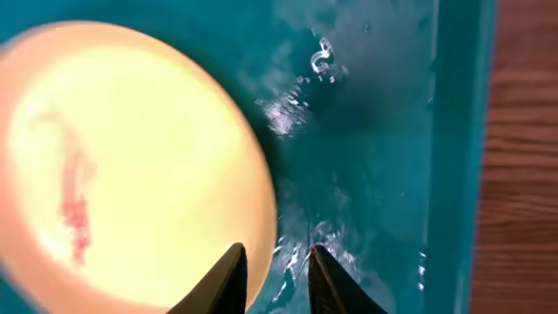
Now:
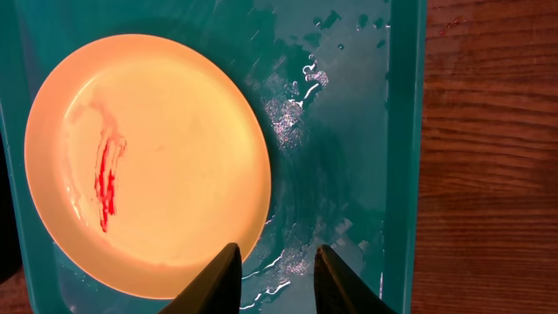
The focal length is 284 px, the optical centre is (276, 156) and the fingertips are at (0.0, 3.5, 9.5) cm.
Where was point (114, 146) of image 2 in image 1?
[81, 167]
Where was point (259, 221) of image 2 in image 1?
[265, 252]
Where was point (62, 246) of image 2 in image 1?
[30, 286]
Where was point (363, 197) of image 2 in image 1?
[396, 226]
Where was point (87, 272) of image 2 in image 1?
out of view
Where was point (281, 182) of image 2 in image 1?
[288, 209]
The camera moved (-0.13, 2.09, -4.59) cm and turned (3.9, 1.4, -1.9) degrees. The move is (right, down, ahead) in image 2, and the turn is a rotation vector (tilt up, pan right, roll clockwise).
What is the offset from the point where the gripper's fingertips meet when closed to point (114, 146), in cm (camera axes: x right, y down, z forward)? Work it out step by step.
Match in image 1: (81, 167)
Lens distortion: small
With the camera's turn undone = (81, 167) rotated by (-3.9, -1.4, 1.9) degrees = (69, 180)
Disparity in x = 69 - 114 = -45 px
Pixels from centre = 69 - 276 = -207 px
Depth = (focal length × move right - pixels from centre × move ahead) / disparity = (284 × (-0.13) - (-207) × (-4.59)) / (-45) = (-36.92 - 950.13) / (-45) = -987.05 / (-45) = 21.9 cm
Right of the camera = (x - centre x) × depth / focal length = (114 - 276) × 21.9 / 284 = -12.5 cm
Down from the camera = (y - centre y) × depth / focal length = (146 - 156) × 21.9 / 284 = -0.8 cm
Offset = (right, down, depth) - fingertips = (-12.5, -0.8, 21.9) - (0.0, 3.5, 9.5) = (-12.5, -4.3, 12.4) cm
Between the fingers? no
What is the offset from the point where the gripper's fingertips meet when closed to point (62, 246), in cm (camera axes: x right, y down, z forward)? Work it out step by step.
Match in image 1: (30, 286)
Lens distortion: small
With the camera's turn undone = (30, 286) rotated by (-3.9, -1.4, 1.9) degrees = (4, 305)
Disparity in y = 305 - 246 = 59 px
Pixels from centre = 305 - 156 = 149 px
Depth = (focal length × move down - pixels from centre × move ahead) / disparity = (284 × 2.09 - 149 × (-4.59)) / 59 = (593.56 - (-683.91)) / 59 = 1277.47 / 59 = 21.7 cm
Right of the camera ≈ -16.6 cm
Down from the camera ≈ 7.0 cm
Offset = (right, down, depth) - fingertips = (-16.6, 7.0, 21.7) - (0.0, 3.5, 9.5) = (-16.6, 3.5, 12.2) cm
Between the fingers? no
